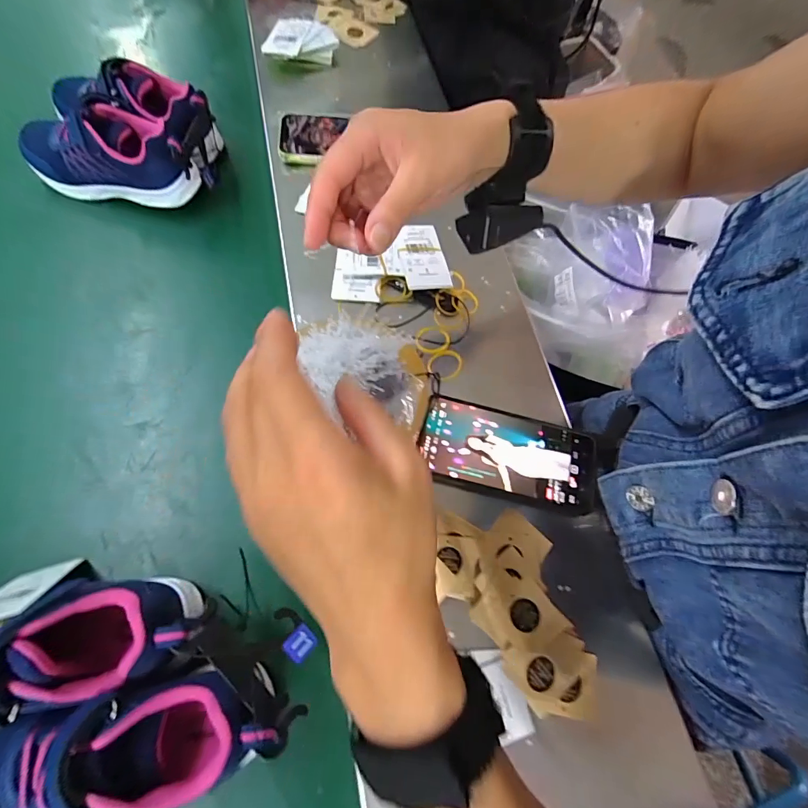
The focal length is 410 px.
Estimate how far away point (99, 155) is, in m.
0.42
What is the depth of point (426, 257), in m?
0.42
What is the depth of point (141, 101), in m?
0.44
